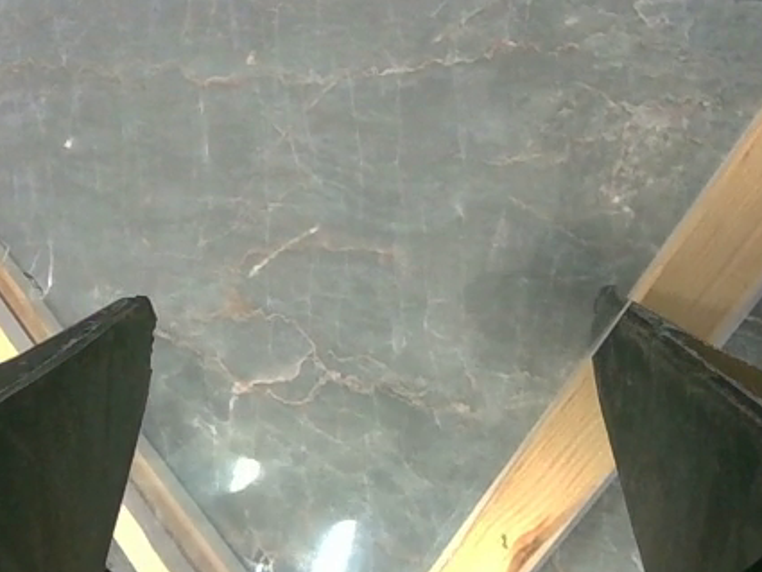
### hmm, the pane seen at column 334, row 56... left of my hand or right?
Left.

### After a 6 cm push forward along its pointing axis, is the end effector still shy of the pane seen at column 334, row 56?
Yes.

